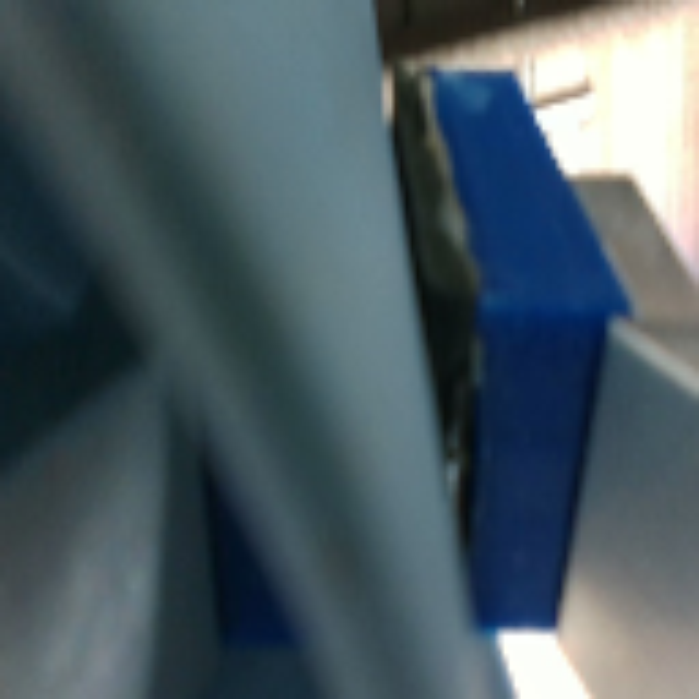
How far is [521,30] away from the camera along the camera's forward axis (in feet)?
1.98

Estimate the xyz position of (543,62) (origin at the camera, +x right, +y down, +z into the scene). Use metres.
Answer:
(0.174, -0.192, 0.612)

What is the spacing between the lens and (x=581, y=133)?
24.58 inches

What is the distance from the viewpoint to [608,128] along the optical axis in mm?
624

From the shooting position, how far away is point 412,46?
59.7 cm

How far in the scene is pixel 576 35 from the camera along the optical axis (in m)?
0.60

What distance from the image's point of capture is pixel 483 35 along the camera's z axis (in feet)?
1.98

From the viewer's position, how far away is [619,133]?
62.5cm

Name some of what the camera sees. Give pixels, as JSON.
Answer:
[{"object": "blue cup", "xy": [537, 330]}]

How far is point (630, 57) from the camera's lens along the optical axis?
2.015ft
